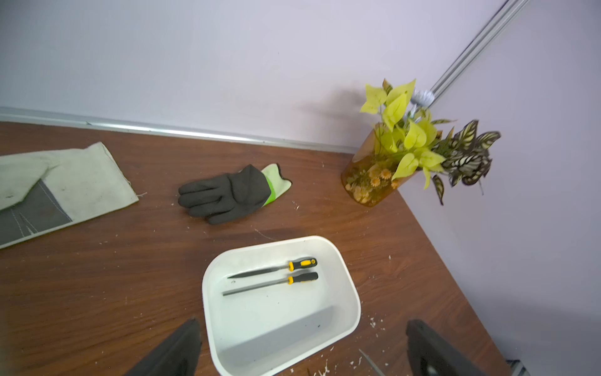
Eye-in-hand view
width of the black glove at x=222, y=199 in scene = 4 in
